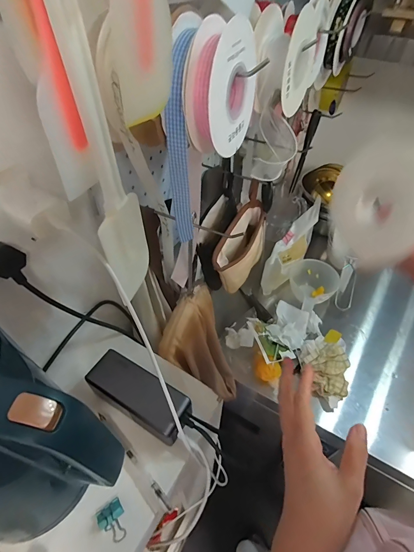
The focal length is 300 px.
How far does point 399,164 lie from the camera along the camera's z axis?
281mm

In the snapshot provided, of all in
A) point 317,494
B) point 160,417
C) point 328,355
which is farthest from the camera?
point 328,355

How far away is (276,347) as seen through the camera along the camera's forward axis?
70.4 cm

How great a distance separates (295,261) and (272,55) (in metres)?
0.578

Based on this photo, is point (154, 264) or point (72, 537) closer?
point (72, 537)

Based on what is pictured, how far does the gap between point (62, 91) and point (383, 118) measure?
3.484 feet

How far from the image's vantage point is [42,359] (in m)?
0.448

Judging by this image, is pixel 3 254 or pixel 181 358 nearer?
pixel 3 254

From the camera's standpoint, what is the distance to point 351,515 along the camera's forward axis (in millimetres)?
262

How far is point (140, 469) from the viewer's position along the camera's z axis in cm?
35.5

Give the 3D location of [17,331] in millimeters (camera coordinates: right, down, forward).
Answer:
(-257, 75, 413)

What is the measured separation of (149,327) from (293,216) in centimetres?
62.6

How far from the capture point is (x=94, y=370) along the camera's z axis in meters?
0.384

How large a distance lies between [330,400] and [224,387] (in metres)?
0.219

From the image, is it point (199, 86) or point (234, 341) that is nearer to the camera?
point (199, 86)

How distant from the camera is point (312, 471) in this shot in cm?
28.0

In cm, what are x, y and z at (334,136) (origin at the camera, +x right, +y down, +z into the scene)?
(45.9, -50.0, 109.2)

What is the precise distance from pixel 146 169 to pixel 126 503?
370 millimetres

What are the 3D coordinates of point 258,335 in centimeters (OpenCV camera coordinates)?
(11.7, 13.5, 69.3)

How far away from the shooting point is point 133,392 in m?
0.360

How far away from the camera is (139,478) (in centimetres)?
35.0

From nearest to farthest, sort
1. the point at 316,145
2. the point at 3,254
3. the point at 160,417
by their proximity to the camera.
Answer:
1. the point at 3,254
2. the point at 160,417
3. the point at 316,145

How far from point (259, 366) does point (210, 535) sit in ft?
2.836
